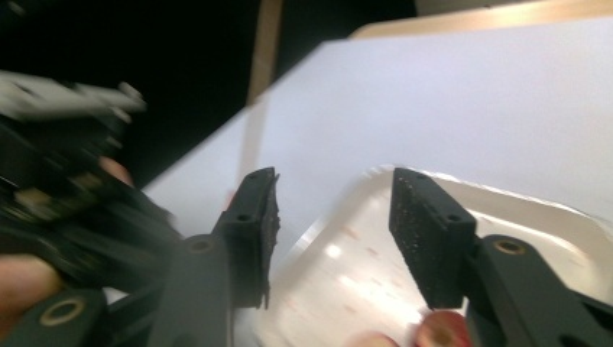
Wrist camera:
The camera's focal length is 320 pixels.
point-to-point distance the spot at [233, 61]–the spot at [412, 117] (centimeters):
91.5
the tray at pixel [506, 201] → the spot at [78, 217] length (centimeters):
22.9
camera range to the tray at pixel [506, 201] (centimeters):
17.6
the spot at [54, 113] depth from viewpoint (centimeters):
13.2
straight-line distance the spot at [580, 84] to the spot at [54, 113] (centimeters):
33.0
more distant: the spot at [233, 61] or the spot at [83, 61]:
spot at [233, 61]
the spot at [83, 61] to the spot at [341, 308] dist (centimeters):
100.4
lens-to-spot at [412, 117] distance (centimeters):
29.5
